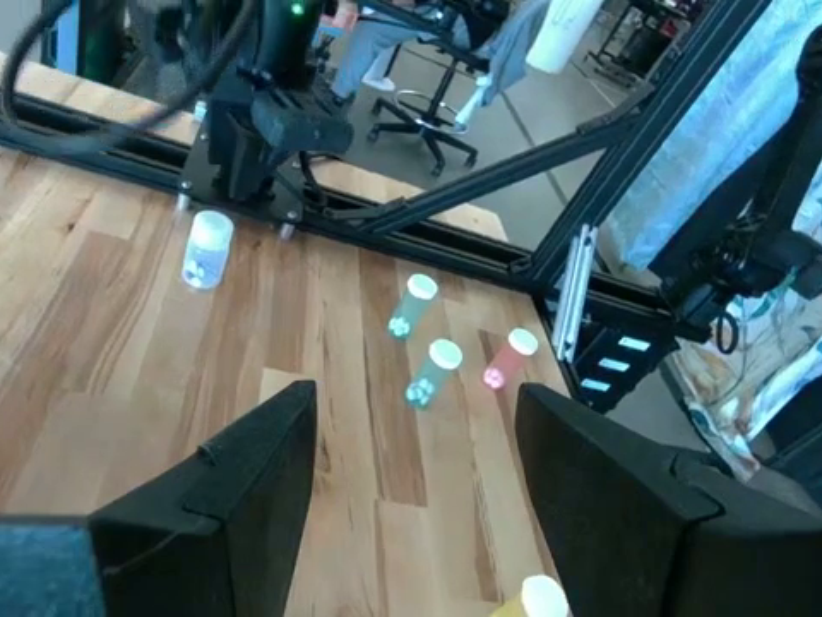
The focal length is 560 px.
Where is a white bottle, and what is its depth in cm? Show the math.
Pixel: (211, 228)
Edges: (199, 288), (215, 211)
Apparent size = sqrt((215 - 199)^2 + (288 - 211)^2) = 79 px
Physical size ≈ 6.9 cm
Depth = focal length * physical size / apparent size = 560 * 6.9 / 79 = 48.9 cm
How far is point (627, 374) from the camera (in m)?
0.78
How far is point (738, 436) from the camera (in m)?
2.25
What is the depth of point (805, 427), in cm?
214.5
